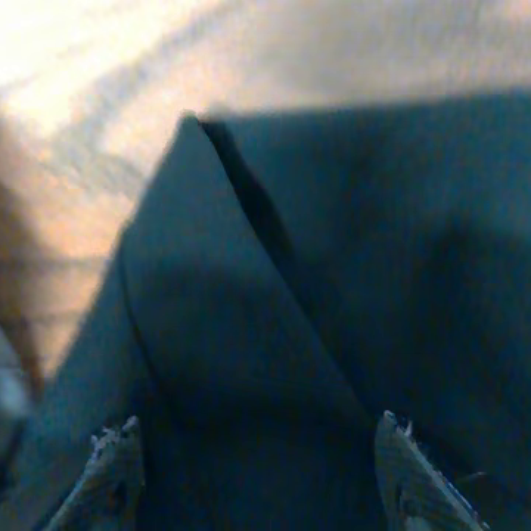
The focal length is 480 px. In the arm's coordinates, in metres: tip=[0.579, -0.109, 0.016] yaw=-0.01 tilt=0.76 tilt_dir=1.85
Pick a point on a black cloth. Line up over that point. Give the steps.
Black cloth: pixel (441, 263)
Where the gripper would land: (273, 430)
Gap right in the image ≈ 0.040 m
Gap up in the image ≈ 0.037 m
Image right, in the arm's axes = (cos(yaw), sin(yaw)) = (cos(-0.01), sin(-0.01)) = (1.000, -0.010)
Image up, in the arm's axes = (-sin(yaw), cos(yaw)) = (0.010, 1.000)
Move = gap right · image right + gap up · image up = 0.040 · (1.000, -0.010) + 0.037 · (0.010, 1.000) = (0.040, 0.037) m
Target = tip + move = (0.579, -0.109) + (0.040, 0.037) = (0.619, -0.072) m
Distance to move = √(0.040² + 0.037²) = 0.054 m
Already lined up (within 0.02 m)? 0.054 ≥ 0.02, so no
